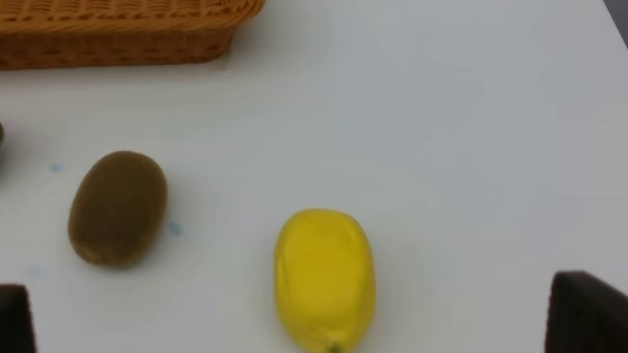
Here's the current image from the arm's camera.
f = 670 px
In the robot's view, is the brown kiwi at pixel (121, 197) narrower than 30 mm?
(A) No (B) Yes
(A) No
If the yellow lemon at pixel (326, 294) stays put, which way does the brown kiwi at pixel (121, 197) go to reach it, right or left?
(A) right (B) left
(A) right
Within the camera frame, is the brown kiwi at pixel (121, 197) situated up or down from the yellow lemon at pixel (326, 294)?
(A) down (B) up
(B) up
